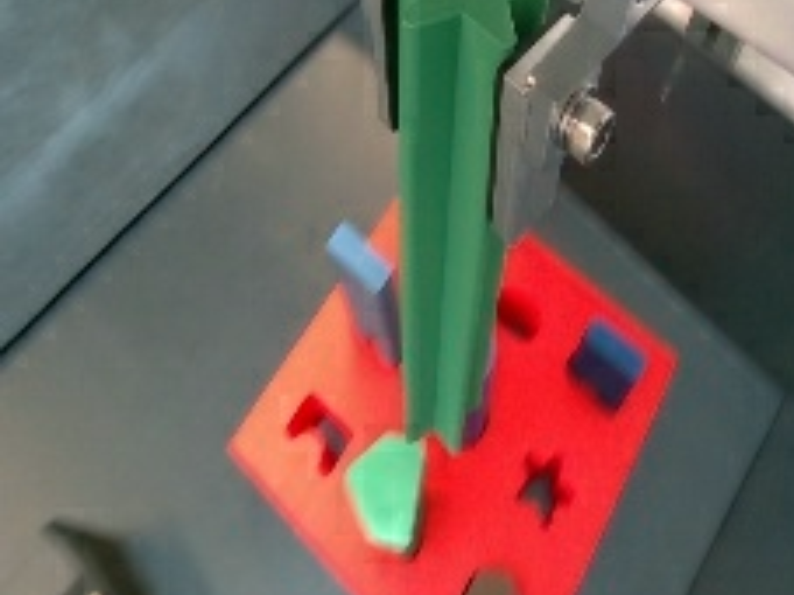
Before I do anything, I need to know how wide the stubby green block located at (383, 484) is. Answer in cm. It's about 3.5 cm across.
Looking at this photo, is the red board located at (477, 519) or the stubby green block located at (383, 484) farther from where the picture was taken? My answer is the red board.
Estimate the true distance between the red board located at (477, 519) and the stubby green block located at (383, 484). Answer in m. 0.113 m
